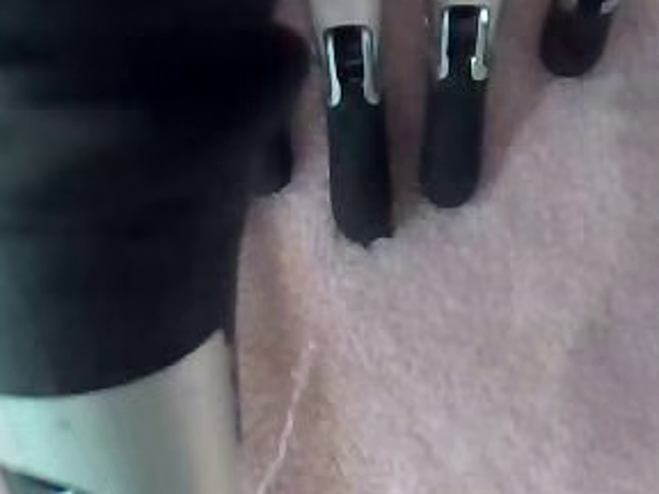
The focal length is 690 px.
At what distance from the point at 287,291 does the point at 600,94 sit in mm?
94

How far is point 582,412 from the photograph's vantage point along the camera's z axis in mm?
172

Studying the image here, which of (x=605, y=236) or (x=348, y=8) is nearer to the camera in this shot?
(x=348, y=8)

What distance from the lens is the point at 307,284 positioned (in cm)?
17.1

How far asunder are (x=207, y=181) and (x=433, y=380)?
122mm

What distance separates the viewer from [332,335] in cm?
17.1

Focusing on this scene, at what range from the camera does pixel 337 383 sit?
170 mm

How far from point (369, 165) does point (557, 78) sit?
2.21 inches

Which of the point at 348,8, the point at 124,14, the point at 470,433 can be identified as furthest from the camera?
the point at 470,433

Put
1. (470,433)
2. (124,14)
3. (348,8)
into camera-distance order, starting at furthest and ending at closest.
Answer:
(470,433) > (348,8) > (124,14)

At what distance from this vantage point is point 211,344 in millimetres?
70

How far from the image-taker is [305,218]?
0.17 m

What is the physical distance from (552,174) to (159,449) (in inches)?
5.24

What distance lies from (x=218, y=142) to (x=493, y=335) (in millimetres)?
128

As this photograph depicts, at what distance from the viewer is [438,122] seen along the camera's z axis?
15.6 cm

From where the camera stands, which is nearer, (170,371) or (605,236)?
(170,371)

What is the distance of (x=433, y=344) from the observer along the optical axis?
0.17m

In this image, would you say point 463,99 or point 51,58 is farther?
point 463,99

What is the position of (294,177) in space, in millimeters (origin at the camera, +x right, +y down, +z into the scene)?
(-9, -17, 170)

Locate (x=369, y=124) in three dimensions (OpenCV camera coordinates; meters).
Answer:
(0.009, -0.027, 0.152)

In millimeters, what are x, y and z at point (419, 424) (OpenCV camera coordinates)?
(22, 43, 169)

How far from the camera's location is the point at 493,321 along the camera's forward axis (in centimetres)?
17.2

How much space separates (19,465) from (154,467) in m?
0.01
